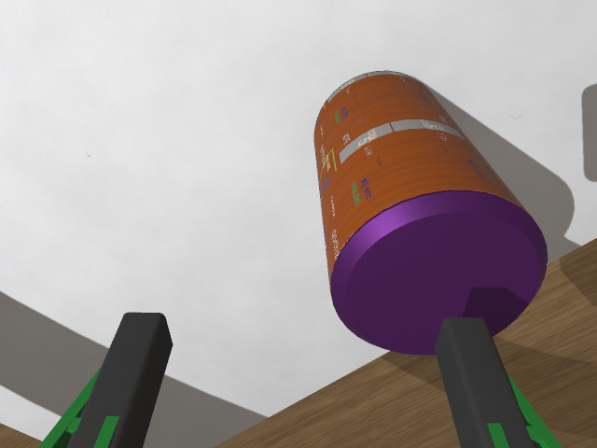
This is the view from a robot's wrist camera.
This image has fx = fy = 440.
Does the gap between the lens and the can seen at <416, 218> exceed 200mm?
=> No.
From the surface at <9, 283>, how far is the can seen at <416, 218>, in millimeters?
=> 282
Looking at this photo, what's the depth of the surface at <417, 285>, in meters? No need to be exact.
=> 0.13
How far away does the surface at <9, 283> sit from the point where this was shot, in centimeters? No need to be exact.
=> 29
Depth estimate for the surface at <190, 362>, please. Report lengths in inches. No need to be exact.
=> 13
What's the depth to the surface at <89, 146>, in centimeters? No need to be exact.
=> 24
